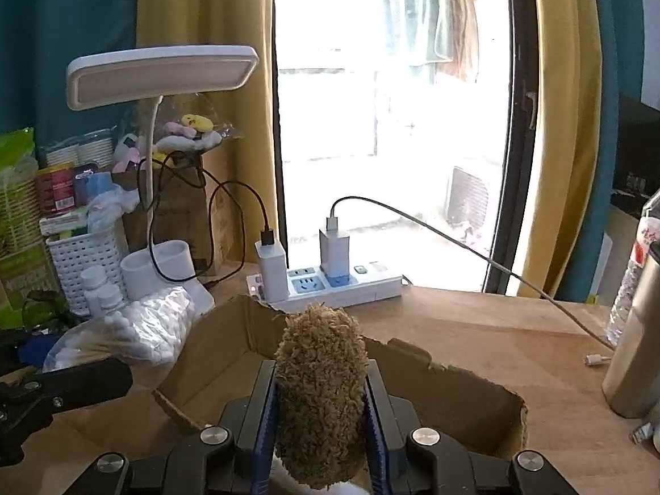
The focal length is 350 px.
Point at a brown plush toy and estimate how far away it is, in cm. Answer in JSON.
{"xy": [321, 358], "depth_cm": 9.9}
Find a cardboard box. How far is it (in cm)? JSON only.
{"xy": [226, 348], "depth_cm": 32.2}
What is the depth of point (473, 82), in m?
1.259
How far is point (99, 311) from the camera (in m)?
0.363
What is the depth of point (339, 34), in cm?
148.8
